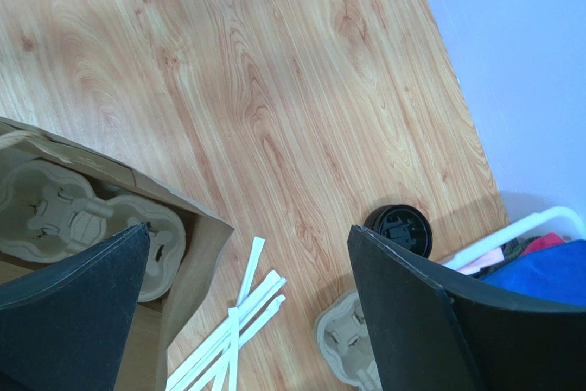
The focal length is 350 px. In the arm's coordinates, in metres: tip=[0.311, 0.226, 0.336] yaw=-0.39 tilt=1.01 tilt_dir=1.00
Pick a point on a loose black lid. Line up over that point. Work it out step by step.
Loose black lid: pixel (398, 231)
Going straight down, the gripper lands at: (188, 233)
Gap right in the picture ≈ 0.289 m
Gap up in the picture ≈ 0.001 m
Picture right, in the arm's axes = (cos(yaw), sin(yaw)) = (cos(-0.39), sin(-0.39)) = (0.925, -0.380)
Picture up, in the arm's axes = (-sin(yaw), cos(yaw)) = (0.380, 0.925)
Move = gap right × picture right + gap up × picture up = 0.289 × (0.925, -0.380) + 0.001 × (0.380, 0.925) = (0.268, -0.109) m
Goal = tip + move = (0.311, 0.226) + (0.268, -0.109) = (0.579, 0.117) m
Length of the move = √(0.268² + (-0.109)²) = 0.289 m
Already lined up (within 0.02 m)? 0.289 ≥ 0.02, so no
